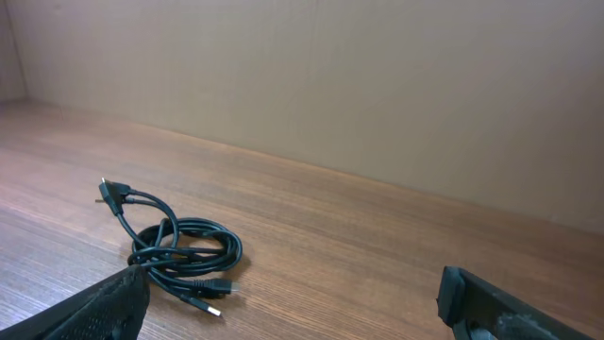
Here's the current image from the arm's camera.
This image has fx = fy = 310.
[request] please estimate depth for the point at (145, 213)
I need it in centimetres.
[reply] That's 43.1 centimetres.
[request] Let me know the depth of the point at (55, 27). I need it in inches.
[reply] Its depth is about 29.5 inches.
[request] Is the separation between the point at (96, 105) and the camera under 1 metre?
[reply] yep
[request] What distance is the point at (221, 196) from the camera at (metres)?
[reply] Its depth is about 0.498 metres.
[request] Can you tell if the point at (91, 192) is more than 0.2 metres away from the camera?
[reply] yep
